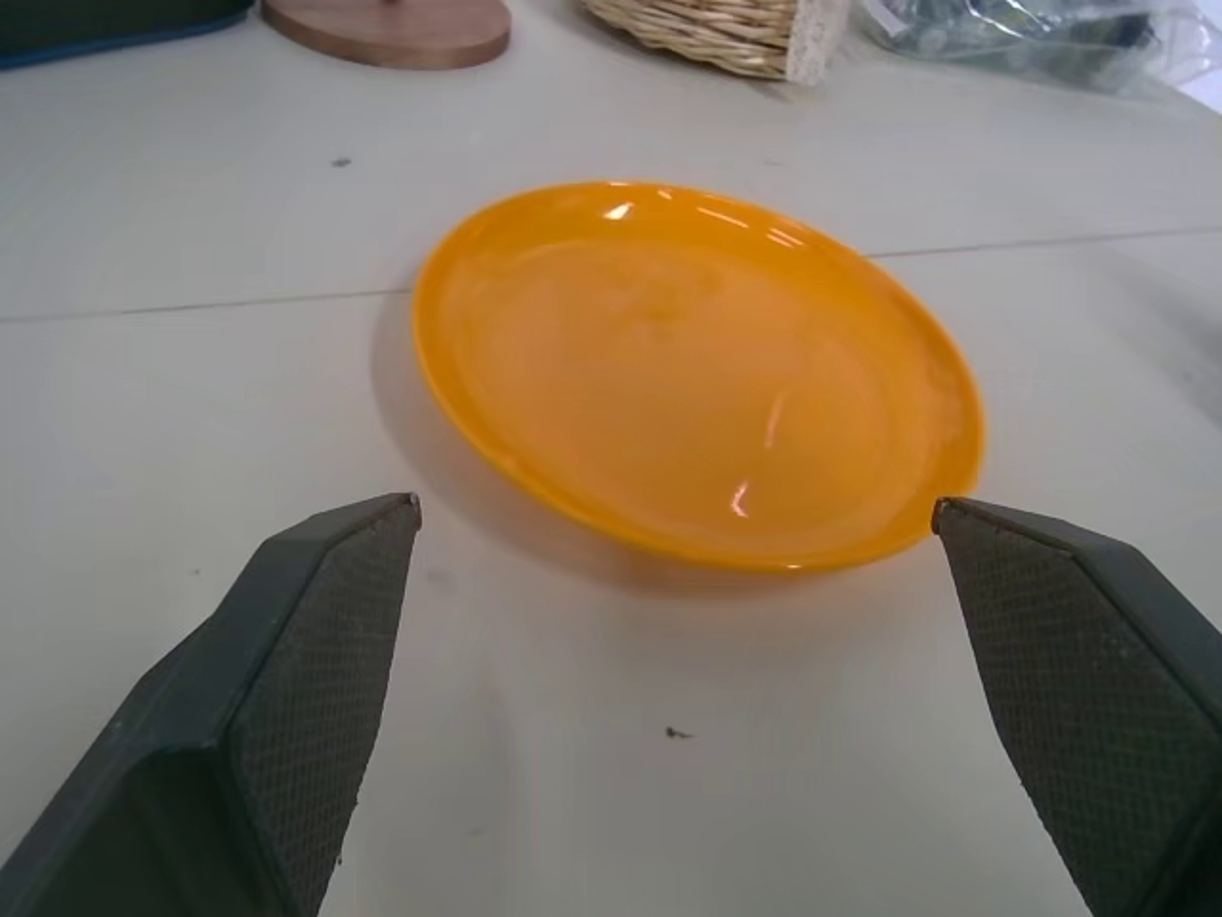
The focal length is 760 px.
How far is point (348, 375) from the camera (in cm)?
23.5
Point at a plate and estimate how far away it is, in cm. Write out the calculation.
Position in the image: (680, 363)
Edge pixels: (414, 301), (979, 450)
Size in the image = sqrt((979 - 414)**2 + (450 - 301)**2) = 584 px
True size ~ 18.8 cm
Depth = focal length * true size / size in the image = 760 * 18.8 / 584 = 24.5 cm
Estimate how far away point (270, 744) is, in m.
0.062
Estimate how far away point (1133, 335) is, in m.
0.362
